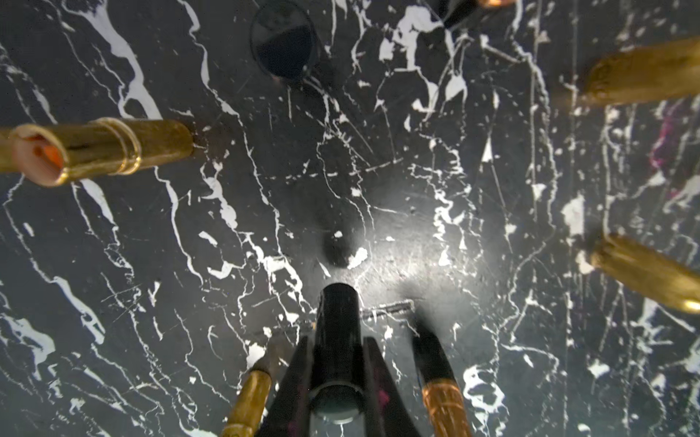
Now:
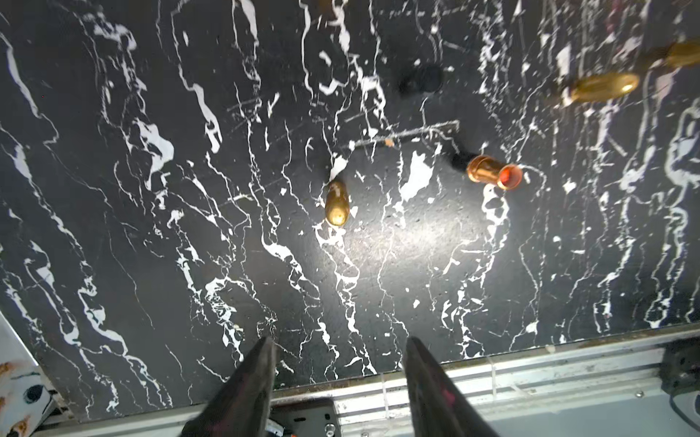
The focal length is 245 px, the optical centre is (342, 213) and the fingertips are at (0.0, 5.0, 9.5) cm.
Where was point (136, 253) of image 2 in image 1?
out of view
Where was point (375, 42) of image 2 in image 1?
[273, 215]
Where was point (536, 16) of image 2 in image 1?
[519, 159]
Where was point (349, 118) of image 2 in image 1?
[257, 303]
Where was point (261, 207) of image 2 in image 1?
[171, 395]
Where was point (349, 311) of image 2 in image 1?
out of view
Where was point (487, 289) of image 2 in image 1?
out of view
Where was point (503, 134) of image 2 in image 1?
[485, 312]
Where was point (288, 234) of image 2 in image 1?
[211, 420]
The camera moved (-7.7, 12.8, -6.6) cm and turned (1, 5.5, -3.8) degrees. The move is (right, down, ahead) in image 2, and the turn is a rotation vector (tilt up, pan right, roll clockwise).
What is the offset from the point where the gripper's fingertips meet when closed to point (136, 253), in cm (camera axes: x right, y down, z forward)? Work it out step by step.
Match in image 1: out of view, so can't triangulate
Depth: about 24.8 cm
Right of the camera: about -20.9 cm
Down from the camera: about 3.8 cm
Offset = (right, down, depth) - fingertips = (-20.9, 3.8, 24.8) - (0.0, 5.0, 9.5) = (-20.9, -1.2, 15.3) cm
Would closing now pinch that exact spot? no
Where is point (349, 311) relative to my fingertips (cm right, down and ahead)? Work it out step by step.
Match in image 1: out of view, so can't triangulate
Depth: about 27.2 cm
Right of the camera: about 0.8 cm
Down from the camera: about 10.3 cm
Offset = (right, down, depth) - fingertips = (0.8, 10.3, 27.2) - (0.0, 5.0, 9.5) = (0.8, 5.3, 17.7) cm
Would closing now pinch that exact spot? no
